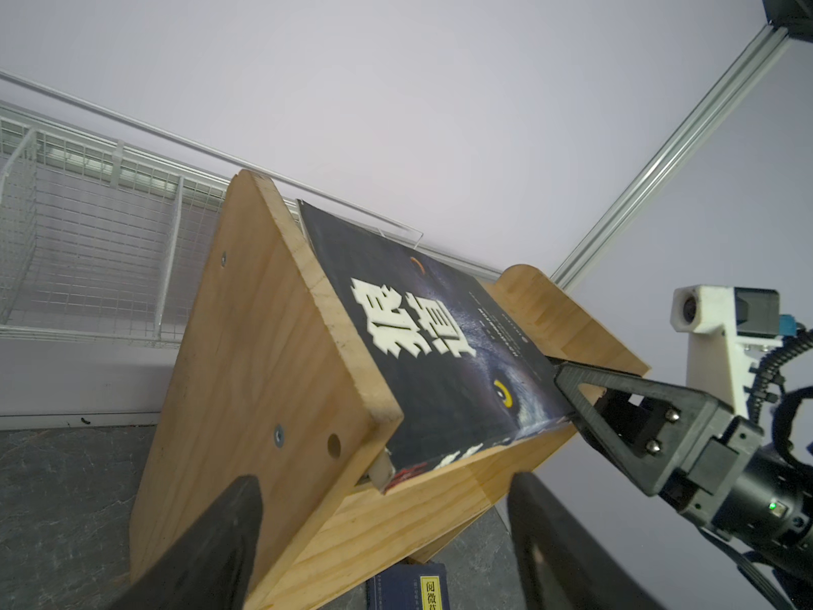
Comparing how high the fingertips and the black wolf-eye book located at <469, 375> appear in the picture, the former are lower.
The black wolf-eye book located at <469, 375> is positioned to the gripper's right.
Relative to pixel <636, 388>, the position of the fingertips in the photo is lower.
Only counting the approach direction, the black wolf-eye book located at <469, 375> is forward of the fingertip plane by 0.089 m.
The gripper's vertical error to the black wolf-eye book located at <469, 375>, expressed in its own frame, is 0.031 m down.
